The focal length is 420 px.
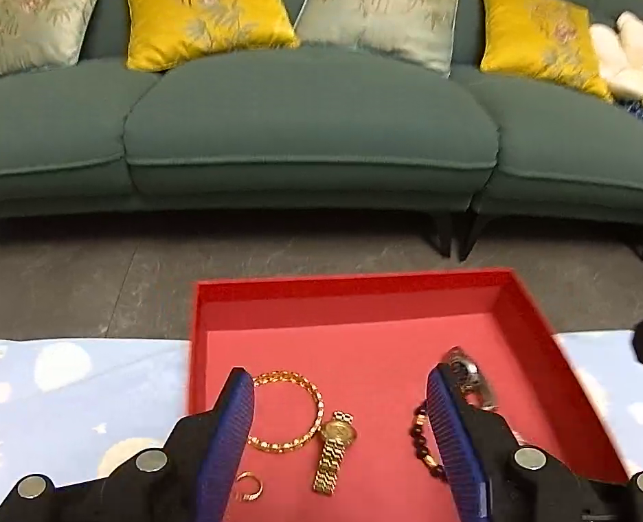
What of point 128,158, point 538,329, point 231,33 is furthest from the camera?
point 231,33

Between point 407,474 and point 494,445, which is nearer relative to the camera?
point 494,445

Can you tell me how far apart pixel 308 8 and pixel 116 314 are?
2.909 ft

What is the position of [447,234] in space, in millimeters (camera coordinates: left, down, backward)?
(-305, -65, -1001)

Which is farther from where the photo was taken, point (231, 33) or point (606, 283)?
point (606, 283)

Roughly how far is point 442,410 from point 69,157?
2.585 ft

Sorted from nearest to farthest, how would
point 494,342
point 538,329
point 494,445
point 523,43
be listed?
1. point 494,445
2. point 538,329
3. point 494,342
4. point 523,43

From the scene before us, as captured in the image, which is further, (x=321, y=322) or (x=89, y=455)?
(x=321, y=322)

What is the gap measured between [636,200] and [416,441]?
3.096 feet

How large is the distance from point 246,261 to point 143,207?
0.272 meters

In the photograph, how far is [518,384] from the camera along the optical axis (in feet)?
0.941

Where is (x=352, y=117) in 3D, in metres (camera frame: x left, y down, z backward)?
(-0.054, -0.258, -0.732)

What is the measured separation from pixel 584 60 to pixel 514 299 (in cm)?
109.9

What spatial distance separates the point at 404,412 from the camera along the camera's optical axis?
26.7cm

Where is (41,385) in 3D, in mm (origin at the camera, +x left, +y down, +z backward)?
(202, 87, -248)

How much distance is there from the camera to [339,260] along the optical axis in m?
0.991

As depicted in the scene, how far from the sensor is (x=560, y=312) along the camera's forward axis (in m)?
0.902

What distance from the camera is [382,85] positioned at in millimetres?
815

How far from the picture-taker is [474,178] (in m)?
0.795

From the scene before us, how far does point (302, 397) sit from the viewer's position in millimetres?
270

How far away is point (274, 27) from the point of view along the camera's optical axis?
941mm

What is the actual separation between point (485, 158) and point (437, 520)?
70.8 cm

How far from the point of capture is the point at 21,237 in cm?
97.1
